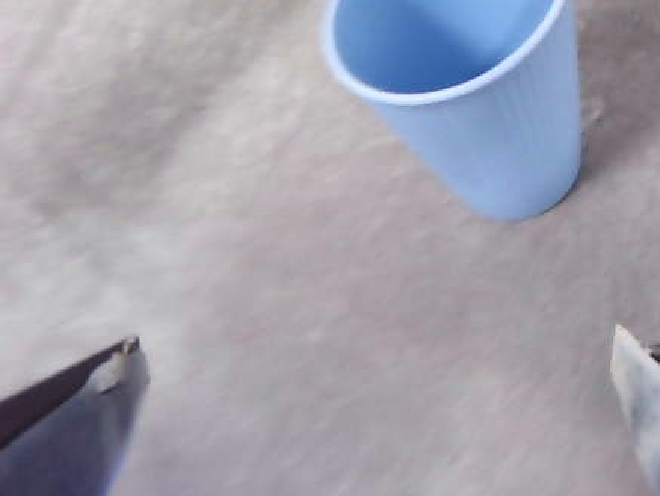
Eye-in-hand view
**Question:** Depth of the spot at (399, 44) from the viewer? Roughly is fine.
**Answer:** Maybe 10 in.

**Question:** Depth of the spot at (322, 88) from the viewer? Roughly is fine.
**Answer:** Maybe 15 in.

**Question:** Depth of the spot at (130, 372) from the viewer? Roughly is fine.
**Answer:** Maybe 4 in.

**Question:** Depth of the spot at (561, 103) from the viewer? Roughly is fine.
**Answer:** Maybe 9 in.

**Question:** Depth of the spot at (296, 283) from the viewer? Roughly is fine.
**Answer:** Maybe 13 in.

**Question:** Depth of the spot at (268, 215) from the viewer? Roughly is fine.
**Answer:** Maybe 14 in.

